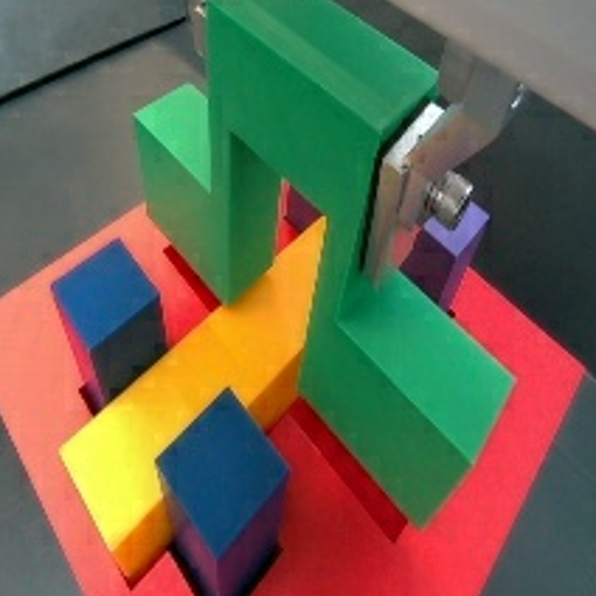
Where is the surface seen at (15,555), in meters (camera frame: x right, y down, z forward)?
(-0.140, 0.096, 0.214)

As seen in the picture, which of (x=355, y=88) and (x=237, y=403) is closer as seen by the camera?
(x=355, y=88)

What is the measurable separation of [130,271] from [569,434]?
0.895ft

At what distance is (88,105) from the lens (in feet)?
1.274

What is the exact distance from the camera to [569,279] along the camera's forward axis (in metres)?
0.298

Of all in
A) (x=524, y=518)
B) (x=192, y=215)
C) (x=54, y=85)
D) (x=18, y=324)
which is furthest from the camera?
(x=54, y=85)

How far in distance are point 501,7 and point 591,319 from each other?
0.942 ft

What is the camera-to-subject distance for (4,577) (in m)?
0.209

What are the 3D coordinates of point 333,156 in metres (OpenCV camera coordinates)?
(0.009, -0.028, 0.114)

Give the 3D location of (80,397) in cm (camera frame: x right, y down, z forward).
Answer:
(-10.1, 3.5, 20.0)

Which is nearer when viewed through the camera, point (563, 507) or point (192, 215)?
point (192, 215)

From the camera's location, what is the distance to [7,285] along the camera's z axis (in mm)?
287

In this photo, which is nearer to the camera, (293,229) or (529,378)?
(529,378)

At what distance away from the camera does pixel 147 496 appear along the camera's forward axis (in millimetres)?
156

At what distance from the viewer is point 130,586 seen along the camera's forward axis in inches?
6.77

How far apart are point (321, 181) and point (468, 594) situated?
5.57 inches

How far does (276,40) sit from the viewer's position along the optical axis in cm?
11.5

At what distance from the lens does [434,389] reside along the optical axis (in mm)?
134

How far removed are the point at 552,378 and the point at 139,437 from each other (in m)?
0.205

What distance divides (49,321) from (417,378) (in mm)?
181

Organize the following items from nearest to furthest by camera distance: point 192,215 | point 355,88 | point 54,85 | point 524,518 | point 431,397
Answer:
point 355,88 → point 431,397 → point 192,215 → point 524,518 → point 54,85

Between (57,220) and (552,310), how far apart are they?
0.361 m

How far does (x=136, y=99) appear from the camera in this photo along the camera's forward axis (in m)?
0.400
